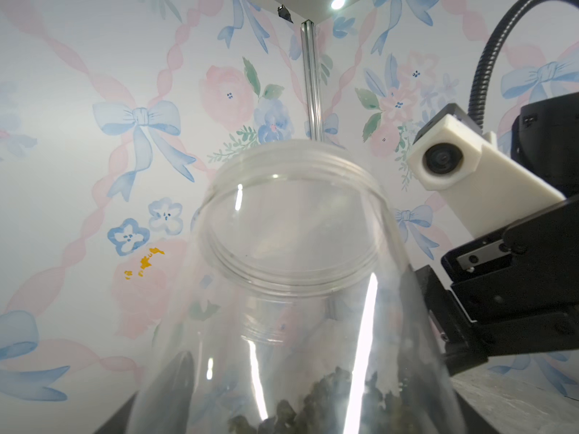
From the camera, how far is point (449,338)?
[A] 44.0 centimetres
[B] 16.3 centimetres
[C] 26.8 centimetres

[B] 16.3 centimetres

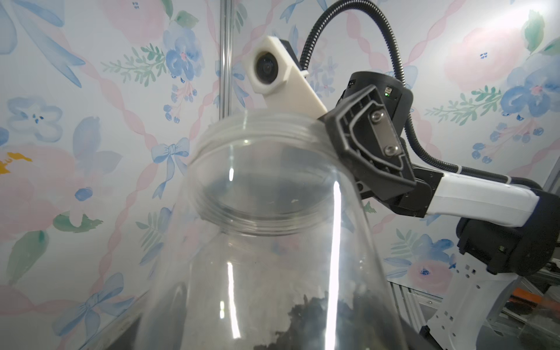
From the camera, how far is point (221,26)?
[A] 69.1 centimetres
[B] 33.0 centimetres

[A] 69.1 centimetres

